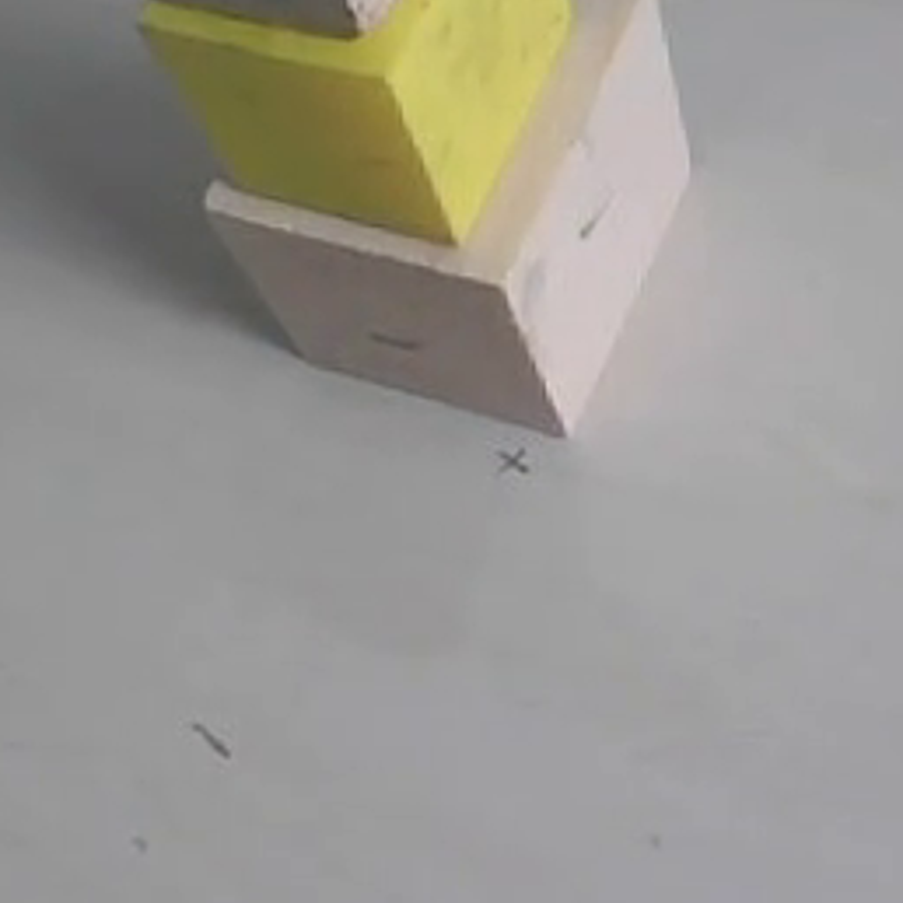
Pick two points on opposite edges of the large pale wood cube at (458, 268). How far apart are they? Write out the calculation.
Actual size ≈ 10.9 cm
Endpoints: (309, 356), (684, 136)
Size in the image = √((684 − 309)² + (356 − 136)²) = 435 px
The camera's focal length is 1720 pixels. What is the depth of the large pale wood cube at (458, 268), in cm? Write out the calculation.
Distance = focal length × actual size / size in the image = 1720 × 10.9 / 435 = 43.1 cm
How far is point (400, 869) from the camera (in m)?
0.421
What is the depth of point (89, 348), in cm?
50.7
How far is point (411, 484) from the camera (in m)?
0.454
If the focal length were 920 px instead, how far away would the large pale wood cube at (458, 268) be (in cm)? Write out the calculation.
Distance = focal length × actual size / size in the image = 920 × 10.9 / 435 = 23.1 cm
